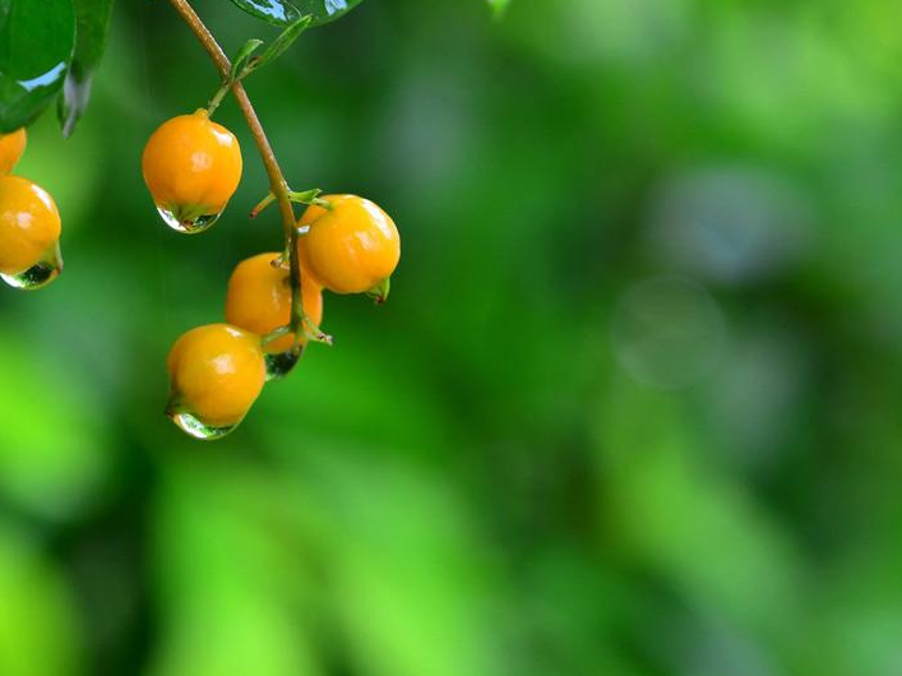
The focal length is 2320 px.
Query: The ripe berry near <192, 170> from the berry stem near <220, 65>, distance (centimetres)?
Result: 1.2 cm
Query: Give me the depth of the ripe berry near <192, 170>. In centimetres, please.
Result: 21.1 cm
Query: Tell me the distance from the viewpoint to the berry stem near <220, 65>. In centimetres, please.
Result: 20.3 cm
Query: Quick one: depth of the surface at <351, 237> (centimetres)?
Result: 21.4 cm
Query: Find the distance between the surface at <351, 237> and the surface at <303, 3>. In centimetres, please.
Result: 2.2 cm
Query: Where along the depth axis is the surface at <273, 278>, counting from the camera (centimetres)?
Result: 23.1 cm
